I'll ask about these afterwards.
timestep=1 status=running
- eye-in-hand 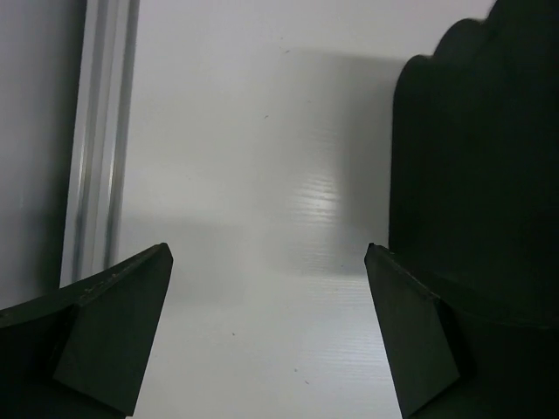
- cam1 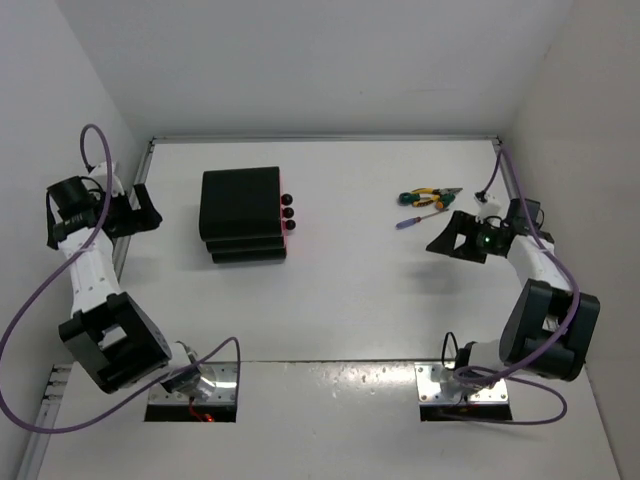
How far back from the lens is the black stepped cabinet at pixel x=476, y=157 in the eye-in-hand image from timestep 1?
0.227 m.
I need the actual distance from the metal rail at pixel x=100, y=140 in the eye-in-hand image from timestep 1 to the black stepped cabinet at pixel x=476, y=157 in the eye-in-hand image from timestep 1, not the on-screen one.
0.301 m.
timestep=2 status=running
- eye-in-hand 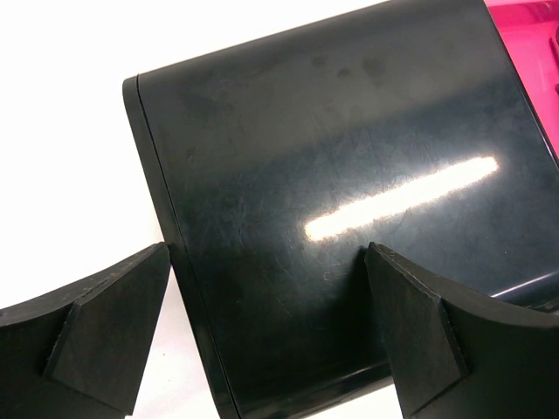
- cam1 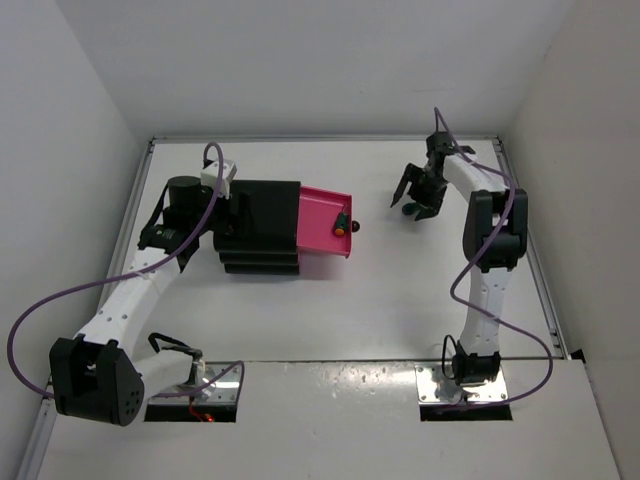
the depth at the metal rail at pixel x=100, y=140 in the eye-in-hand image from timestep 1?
0.301 m.
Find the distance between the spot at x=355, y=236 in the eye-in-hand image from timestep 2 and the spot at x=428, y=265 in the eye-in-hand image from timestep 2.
0.034 m.
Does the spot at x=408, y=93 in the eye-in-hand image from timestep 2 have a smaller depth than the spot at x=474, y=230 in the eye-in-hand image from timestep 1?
Yes.
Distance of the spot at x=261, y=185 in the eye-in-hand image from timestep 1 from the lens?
0.320 m.
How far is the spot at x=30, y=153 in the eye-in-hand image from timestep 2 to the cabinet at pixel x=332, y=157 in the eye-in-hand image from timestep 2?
0.327 m.
